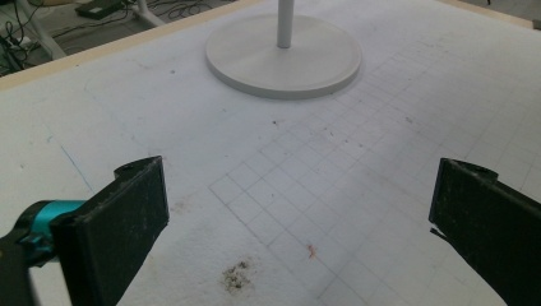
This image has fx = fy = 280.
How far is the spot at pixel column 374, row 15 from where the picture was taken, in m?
0.480 m

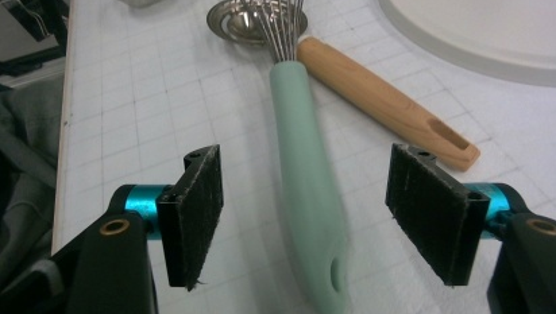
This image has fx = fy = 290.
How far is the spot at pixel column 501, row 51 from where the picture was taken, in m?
0.175 m

